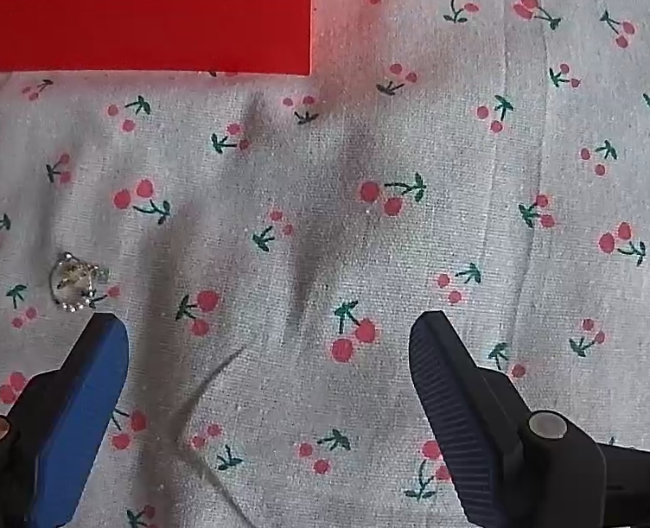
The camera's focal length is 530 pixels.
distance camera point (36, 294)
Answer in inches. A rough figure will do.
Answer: It's 7in away.
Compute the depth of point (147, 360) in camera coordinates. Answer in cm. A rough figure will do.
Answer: About 17cm.
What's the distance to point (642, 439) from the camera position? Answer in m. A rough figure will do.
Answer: Close to 0.16m.
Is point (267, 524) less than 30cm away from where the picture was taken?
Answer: yep
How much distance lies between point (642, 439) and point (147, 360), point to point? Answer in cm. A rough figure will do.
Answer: About 18cm.
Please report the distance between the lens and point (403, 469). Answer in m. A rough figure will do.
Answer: It's 0.16m away.
